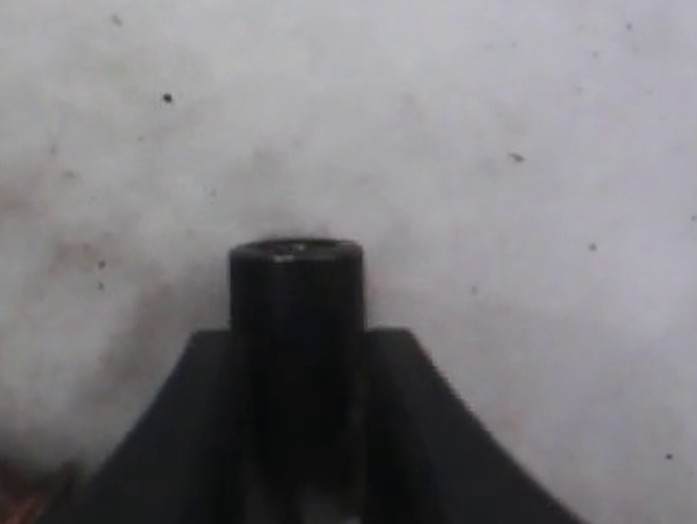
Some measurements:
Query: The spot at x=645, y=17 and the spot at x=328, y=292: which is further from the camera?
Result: spot at x=645, y=17
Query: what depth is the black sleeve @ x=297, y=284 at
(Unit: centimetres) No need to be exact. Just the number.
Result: 12
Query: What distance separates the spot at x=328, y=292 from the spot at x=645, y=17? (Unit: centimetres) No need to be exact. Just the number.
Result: 6
